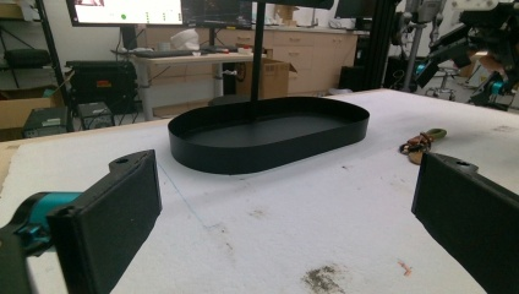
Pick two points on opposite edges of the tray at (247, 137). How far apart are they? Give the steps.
Real size ≈ 25.7 cm
Edge pixels: (170, 147), (367, 122)
Size in pixels = sqrt((367 - 170)^2 + (147 - 122)^2) = 199 px
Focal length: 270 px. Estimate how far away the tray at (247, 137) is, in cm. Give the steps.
Depth = focal length * real size / size in pixels = 270 * 25.7 / 199 = 34.9 cm
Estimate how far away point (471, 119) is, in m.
0.52
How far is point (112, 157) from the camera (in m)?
0.30
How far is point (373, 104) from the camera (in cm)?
60.5
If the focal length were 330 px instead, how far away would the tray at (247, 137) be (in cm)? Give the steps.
Depth = focal length * real size / size in pixels = 330 * 25.7 / 199 = 42.6 cm
